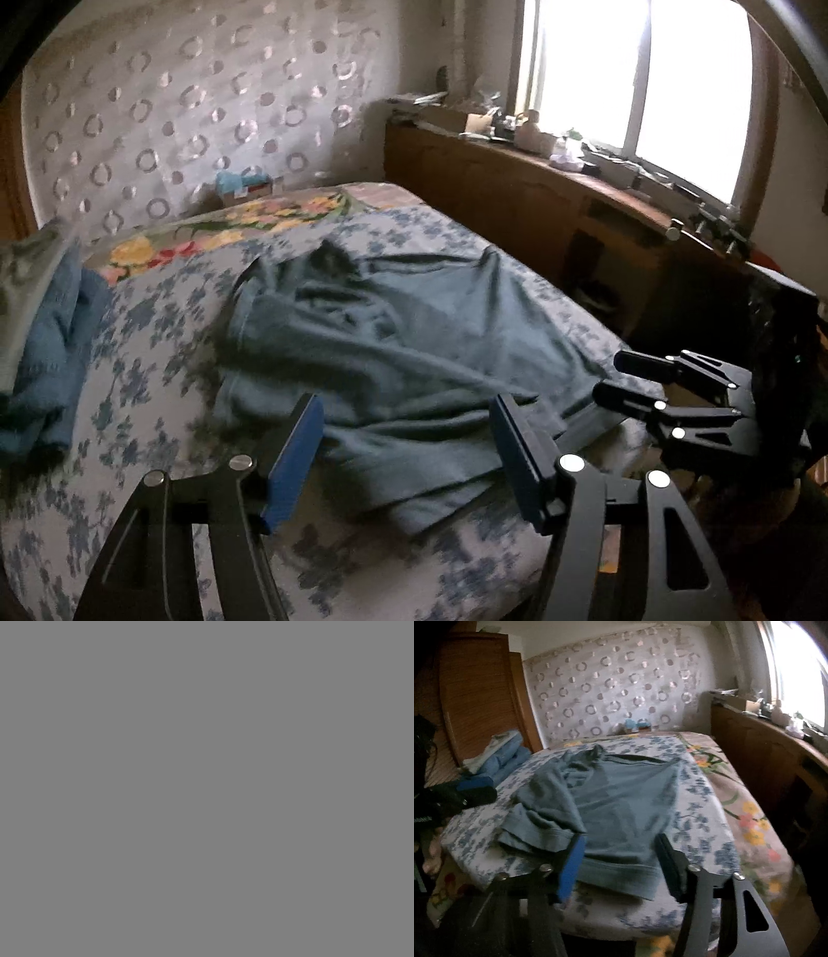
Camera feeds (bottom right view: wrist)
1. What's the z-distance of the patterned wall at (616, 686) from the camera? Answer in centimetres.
165 centimetres
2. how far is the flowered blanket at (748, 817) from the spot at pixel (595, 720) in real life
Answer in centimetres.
204 centimetres
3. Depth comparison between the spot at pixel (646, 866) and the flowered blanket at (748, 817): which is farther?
The flowered blanket at (748, 817)
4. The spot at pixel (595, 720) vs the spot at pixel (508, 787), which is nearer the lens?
The spot at pixel (508, 787)
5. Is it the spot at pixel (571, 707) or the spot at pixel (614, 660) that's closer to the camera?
The spot at pixel (614, 660)
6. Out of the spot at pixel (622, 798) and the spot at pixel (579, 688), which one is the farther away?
The spot at pixel (579, 688)
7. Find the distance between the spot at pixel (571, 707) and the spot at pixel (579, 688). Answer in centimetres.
28 centimetres
